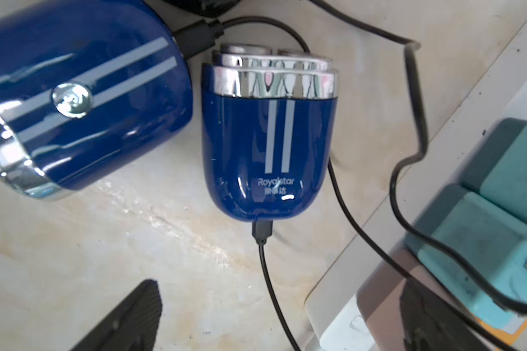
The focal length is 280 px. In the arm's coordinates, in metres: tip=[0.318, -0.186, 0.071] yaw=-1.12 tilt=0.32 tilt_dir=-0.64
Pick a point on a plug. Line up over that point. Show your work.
Plug: pixel (262, 231)
Spot straight below the gripper: (257, 225)
Gap right in the picture ≈ 0.001 m
Gap up in the picture ≈ -0.004 m
Picture right, in the arm's axes = (cos(yaw), sin(yaw)) = (cos(-1.12), sin(-1.12)) = (0.436, -0.900)
Picture up, in the arm's axes = (-sin(yaw), cos(yaw)) = (0.900, 0.436)
Move = gap right × picture right + gap up × picture up = 0.001 × (0.436, -0.900) + (-0.004) × (0.900, 0.436) = (-0.003, -0.003) m
Goal = tip + move = (0.318, -0.186) + (-0.003, -0.003) = (0.315, -0.189) m
Length of the move = √((-0.003)² + (-0.003)²) = 0.004 m
Lined up to begin with (within 0.02 m)? 0.004 < 0.02, so yes
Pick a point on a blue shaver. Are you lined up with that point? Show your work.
Blue shaver: pixel (267, 152)
Spot straight below the gripper: (257, 225)
Gap right in the picture ≈ 0.001 m
Gap up in the picture ≈ 0.039 m
Picture right, in the arm's axes = (cos(yaw), sin(yaw)) = (cos(-1.12), sin(-1.12)) = (0.436, -0.900)
Picture up, in the arm's axes = (-sin(yaw), cos(yaw)) = (0.900, 0.436)
Move = gap right × picture right + gap up × picture up = 0.001 × (0.436, -0.900) + 0.039 × (0.900, 0.436) = (0.036, 0.016) m
Goal = tip + move = (0.318, -0.186) + (0.036, 0.016) = (0.354, -0.170) m
Length of the move = √(0.036² + 0.016²) = 0.039 m
Lined up (within 0.02 m)? 0.039 ≥ 0.02, so no
